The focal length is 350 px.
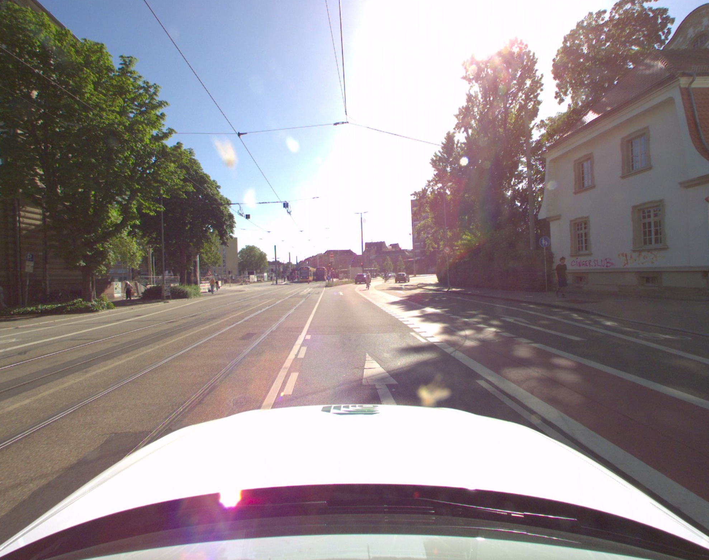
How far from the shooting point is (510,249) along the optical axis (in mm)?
24956

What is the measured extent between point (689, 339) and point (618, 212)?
414 inches

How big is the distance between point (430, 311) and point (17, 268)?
78.1 feet

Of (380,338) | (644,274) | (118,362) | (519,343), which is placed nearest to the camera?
(118,362)

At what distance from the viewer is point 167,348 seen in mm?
7888

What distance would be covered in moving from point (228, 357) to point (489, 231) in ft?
96.4

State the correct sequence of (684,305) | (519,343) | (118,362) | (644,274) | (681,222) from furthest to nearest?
(644,274) > (681,222) > (684,305) > (519,343) > (118,362)

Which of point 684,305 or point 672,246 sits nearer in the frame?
point 684,305

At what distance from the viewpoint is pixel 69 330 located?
38.0 ft

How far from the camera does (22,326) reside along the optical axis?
1332cm

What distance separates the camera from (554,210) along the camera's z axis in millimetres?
20445

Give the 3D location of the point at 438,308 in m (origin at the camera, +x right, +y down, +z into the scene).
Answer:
(3.59, 1.20, 15.23)

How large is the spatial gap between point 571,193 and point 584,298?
250 inches

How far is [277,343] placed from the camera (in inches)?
318

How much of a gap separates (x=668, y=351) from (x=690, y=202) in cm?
990

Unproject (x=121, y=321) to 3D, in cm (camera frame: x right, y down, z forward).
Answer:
(-935, 164, 1372)

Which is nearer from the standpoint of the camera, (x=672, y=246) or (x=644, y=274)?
(x=672, y=246)

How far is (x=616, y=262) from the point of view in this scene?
16.4m

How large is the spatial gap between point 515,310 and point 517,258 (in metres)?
10.2

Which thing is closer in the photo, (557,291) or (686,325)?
(686,325)

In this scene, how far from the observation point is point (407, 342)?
7.93 m

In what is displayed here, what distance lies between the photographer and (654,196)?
14293 millimetres

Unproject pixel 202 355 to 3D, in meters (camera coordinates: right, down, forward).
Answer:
(-3.08, 1.49, 6.98)
